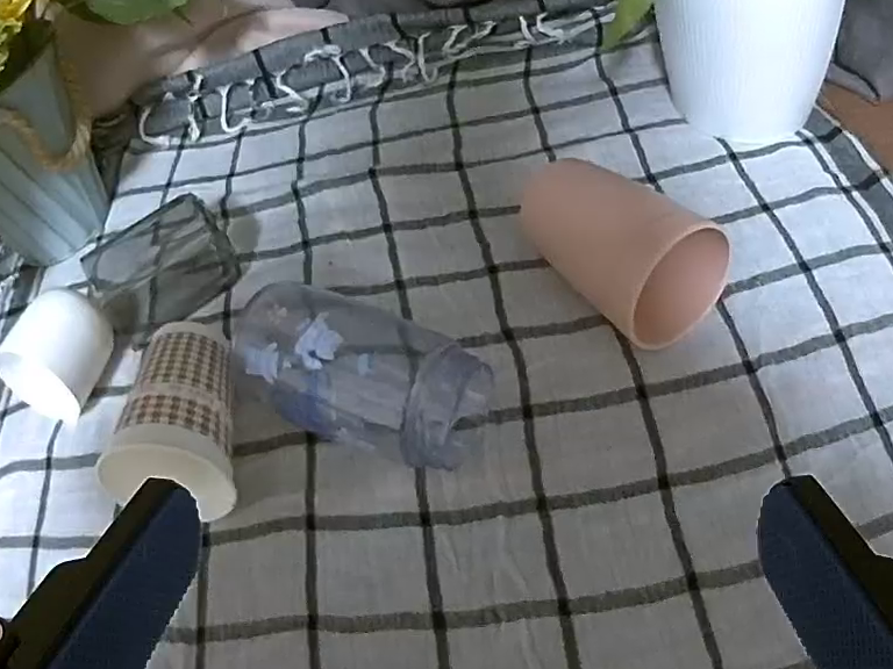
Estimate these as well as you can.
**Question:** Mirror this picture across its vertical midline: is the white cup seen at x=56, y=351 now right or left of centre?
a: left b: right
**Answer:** b

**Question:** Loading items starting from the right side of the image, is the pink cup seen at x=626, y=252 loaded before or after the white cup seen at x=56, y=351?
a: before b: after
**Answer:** a

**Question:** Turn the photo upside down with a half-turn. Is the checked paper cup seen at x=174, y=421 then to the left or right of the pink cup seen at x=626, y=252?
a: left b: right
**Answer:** b

